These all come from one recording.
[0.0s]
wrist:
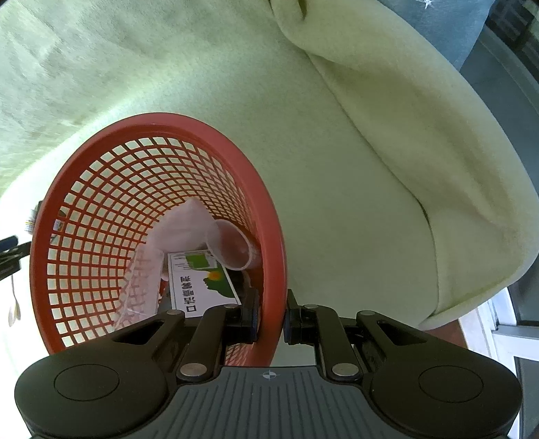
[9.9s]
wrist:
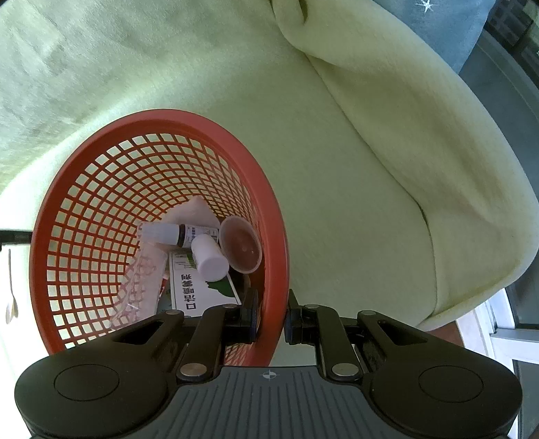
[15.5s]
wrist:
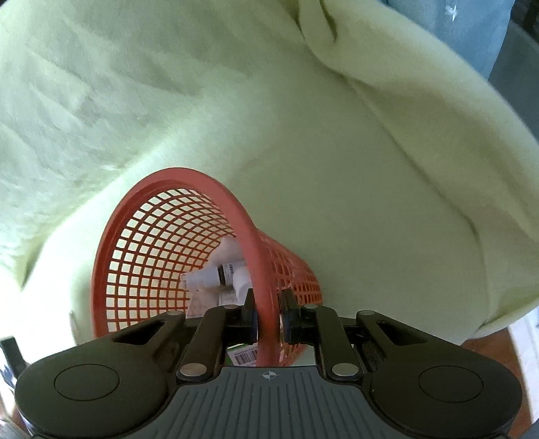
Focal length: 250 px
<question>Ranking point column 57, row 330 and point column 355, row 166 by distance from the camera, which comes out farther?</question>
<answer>Point column 57, row 330.</answer>
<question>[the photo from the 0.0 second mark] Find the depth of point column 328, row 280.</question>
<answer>0.294 m.</answer>
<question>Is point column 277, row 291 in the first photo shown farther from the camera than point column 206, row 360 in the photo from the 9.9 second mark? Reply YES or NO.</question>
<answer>YES.</answer>
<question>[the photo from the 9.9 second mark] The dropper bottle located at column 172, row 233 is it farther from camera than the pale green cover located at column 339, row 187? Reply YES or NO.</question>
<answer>NO.</answer>
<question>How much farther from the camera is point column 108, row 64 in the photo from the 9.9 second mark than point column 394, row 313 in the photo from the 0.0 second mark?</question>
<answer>0.069 m.</answer>
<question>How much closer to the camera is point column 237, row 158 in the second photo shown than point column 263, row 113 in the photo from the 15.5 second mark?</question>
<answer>0.241 m.</answer>
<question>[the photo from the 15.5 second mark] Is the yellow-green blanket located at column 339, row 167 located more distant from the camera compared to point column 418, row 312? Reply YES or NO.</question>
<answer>YES.</answer>
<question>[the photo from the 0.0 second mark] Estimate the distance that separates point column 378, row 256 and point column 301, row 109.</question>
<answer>0.223 m.</answer>
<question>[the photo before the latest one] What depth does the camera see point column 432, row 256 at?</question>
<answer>0.293 m.</answer>
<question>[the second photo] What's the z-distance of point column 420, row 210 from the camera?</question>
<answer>0.305 m.</answer>
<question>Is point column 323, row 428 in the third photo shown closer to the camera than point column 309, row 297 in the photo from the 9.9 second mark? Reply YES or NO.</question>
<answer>YES.</answer>
